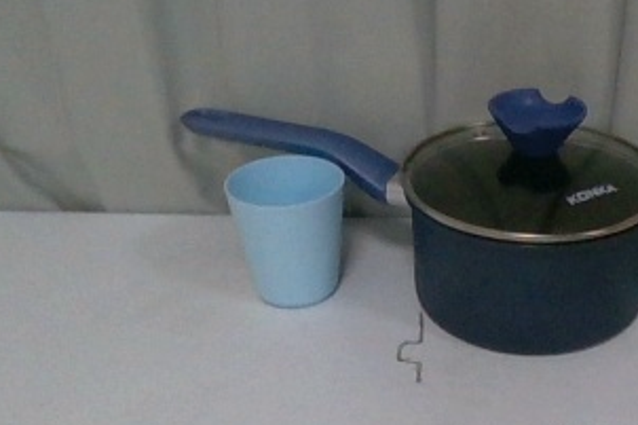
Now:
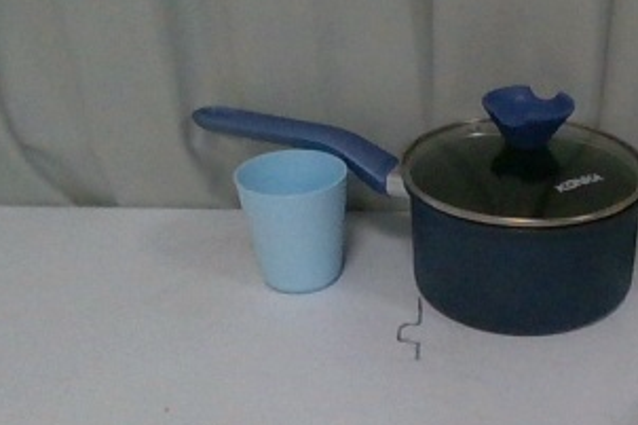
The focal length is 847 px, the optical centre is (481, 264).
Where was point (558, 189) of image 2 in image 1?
[569, 201]
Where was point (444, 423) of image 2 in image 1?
out of view
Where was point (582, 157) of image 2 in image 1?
[594, 165]
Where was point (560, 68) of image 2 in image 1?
[571, 69]
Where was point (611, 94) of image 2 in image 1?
[624, 96]
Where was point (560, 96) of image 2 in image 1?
[571, 100]
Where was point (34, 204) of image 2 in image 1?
[18, 209]
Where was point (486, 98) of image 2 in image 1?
[493, 102]
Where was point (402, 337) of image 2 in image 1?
[402, 357]
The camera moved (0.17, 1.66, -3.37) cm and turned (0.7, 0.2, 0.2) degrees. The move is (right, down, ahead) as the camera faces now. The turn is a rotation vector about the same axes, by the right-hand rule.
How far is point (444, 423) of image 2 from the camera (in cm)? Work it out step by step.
Match in image 1: out of view, so can't triangulate
Depth ~ 49.1 cm
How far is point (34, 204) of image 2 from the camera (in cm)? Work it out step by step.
Match in image 1: (18, 209)
Lens distortion: small
With the camera's turn undone = (18, 209) rotated by (-0.7, -0.2, -0.2) degrees = (14, 221)
Parallax in x = 14 - 34 = -20 px
Pixels from centre = 14 - 481 = -467 px
Depth = (focal length * move right - pixels from centre * move ahead) / parallax = (847 * 0.17 - (-467) * (-3.37)) / (-20) = (143.99 - 1573.79) / (-20) = -1429.8 / (-20) = 71.5 cm
